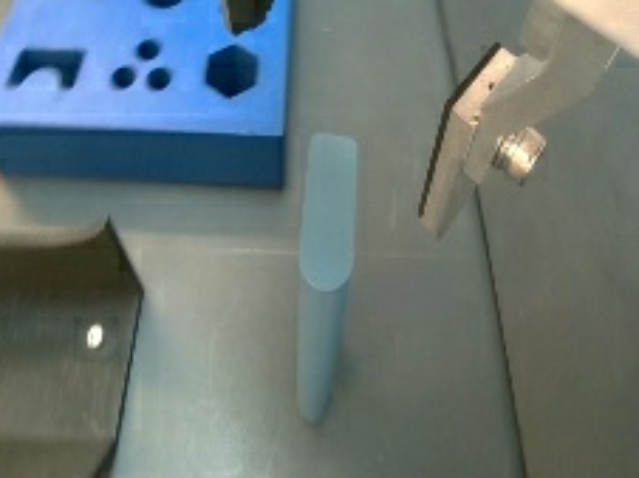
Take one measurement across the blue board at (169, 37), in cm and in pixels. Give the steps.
Physical size: about 22.6 cm
Edge pixels: (5, 29), (290, 43)
Size in the image = sqrt((290 - 5)^2 + (43 - 29)^2) = 285 px
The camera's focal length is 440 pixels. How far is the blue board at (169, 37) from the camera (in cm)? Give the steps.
Distance = focal length * physical size / size in the image = 440 * 22.6 / 285 = 34.9 cm
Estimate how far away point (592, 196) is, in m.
0.280
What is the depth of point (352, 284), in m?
0.318
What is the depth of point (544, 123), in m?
0.321
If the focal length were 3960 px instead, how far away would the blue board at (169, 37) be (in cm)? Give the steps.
Distance = focal length * physical size / size in the image = 3960 * 22.6 / 285 = 314.0 cm
